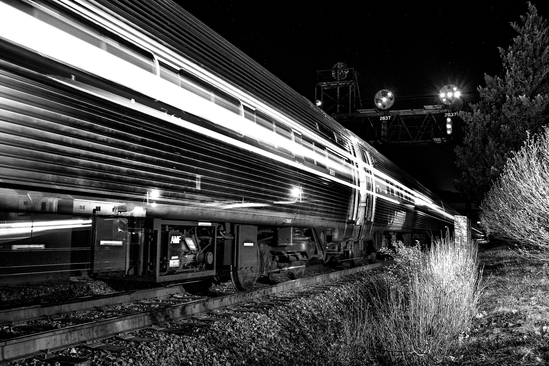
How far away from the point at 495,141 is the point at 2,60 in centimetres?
1783

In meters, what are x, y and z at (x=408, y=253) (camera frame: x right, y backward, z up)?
(2.56, -8.80, -1.36)

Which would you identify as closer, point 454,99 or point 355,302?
point 355,302

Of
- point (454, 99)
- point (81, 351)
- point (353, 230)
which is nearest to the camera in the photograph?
point (81, 351)

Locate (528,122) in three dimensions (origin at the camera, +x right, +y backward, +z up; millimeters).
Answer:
(8995, -16234, 2154)

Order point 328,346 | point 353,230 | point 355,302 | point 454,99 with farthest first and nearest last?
point 454,99
point 353,230
point 355,302
point 328,346

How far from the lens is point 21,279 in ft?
20.2

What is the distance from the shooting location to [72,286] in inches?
282

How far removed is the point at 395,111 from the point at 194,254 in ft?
59.5

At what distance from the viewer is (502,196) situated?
1217cm

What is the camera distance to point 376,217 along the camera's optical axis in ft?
38.2

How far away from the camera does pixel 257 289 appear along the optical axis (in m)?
6.95

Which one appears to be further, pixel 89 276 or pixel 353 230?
pixel 353 230

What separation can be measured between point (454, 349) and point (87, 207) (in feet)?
13.2

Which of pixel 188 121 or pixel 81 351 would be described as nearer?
pixel 81 351

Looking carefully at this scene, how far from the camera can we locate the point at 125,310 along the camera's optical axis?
216 inches

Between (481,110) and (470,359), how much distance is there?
53.5ft

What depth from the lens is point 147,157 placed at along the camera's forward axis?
14.2 ft

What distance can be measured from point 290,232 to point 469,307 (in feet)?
9.60

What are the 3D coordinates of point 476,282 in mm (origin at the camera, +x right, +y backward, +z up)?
(3811, -8680, -1879)

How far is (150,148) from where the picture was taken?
4352 millimetres

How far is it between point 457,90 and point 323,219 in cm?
1479

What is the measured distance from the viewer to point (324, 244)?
30.1 feet
